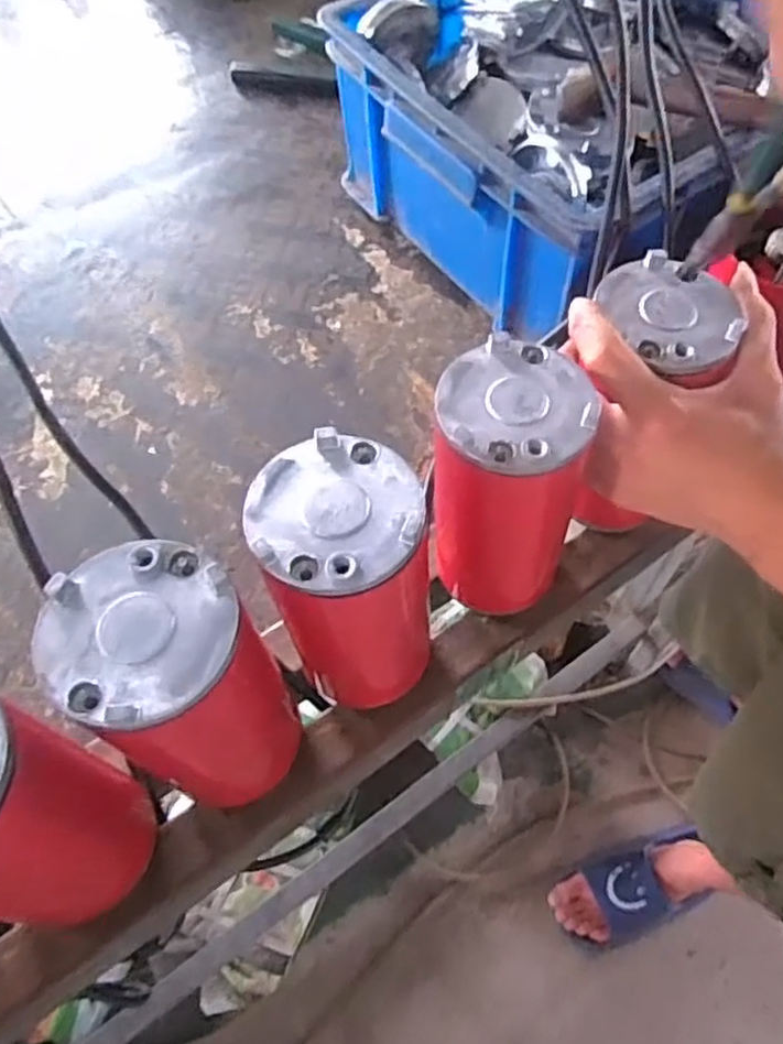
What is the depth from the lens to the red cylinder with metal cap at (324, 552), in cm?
39.5
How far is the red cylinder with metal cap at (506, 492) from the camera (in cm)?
42.4
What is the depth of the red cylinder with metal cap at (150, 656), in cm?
36.0
